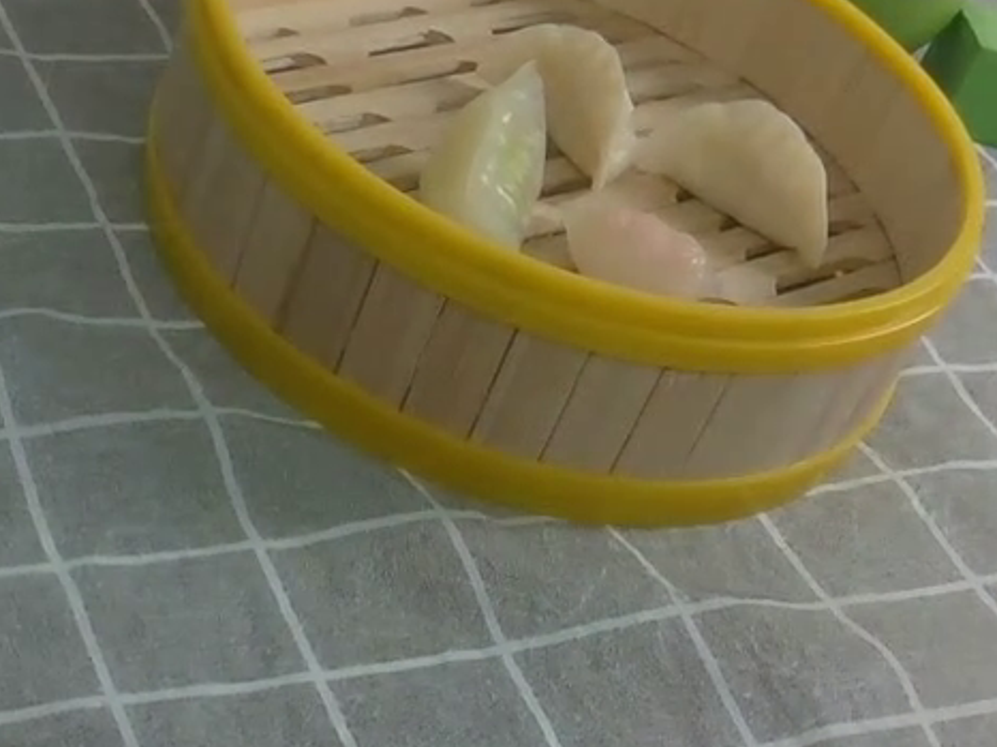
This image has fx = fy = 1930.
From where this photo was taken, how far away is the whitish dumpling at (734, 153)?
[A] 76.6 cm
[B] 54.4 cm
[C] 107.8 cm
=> [B] 54.4 cm
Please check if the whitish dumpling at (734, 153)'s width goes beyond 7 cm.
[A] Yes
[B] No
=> [B] No
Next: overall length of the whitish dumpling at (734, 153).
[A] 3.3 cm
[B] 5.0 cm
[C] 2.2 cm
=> [B] 5.0 cm
